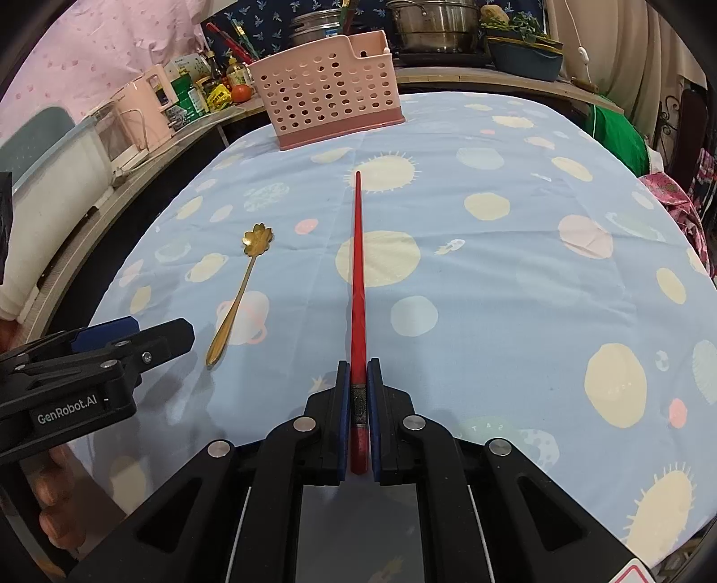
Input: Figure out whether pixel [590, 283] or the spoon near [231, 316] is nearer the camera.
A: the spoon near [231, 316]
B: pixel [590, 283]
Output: B
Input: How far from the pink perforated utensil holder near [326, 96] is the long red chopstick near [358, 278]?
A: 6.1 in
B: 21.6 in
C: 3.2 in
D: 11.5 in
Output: D
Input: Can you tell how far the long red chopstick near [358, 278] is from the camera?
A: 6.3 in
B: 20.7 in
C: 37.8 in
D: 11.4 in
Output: A
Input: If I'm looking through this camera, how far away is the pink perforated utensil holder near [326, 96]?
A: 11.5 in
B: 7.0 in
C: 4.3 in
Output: A
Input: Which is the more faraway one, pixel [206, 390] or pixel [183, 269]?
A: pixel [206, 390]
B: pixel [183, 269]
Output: B
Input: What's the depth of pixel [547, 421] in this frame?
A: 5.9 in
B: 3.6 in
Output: B
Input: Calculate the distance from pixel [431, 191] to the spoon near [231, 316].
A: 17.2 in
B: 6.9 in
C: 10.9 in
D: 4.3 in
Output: B
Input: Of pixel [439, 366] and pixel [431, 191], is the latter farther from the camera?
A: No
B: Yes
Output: B
